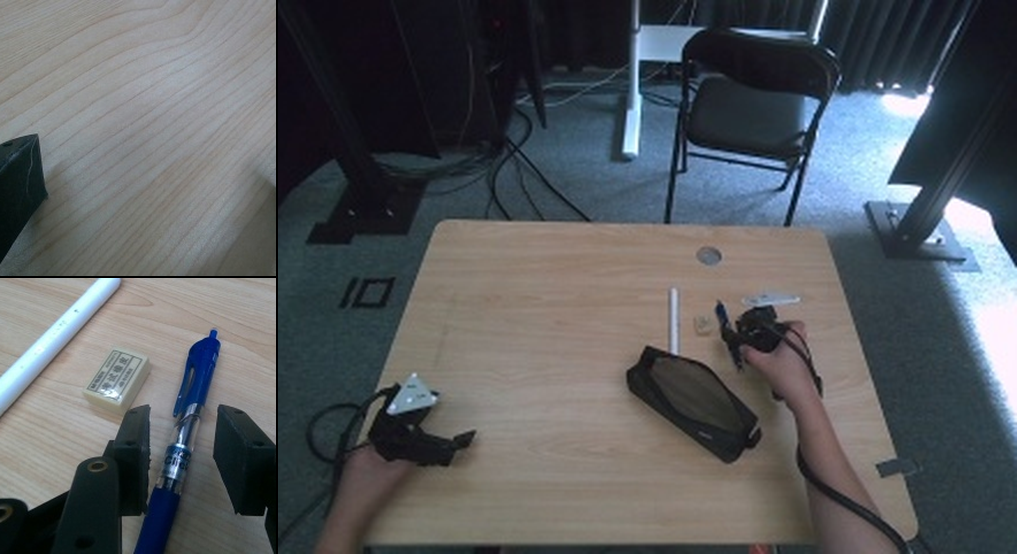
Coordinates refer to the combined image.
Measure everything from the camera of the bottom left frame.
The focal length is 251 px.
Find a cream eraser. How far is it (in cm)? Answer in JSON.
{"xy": [117, 381], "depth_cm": 12.5}
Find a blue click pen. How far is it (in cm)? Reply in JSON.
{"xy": [195, 369], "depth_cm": 13.0}
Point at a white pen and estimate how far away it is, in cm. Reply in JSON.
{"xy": [29, 358], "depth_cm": 13.6}
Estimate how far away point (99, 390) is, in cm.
12.3
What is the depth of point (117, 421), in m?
0.128
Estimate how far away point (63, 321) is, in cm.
14.8
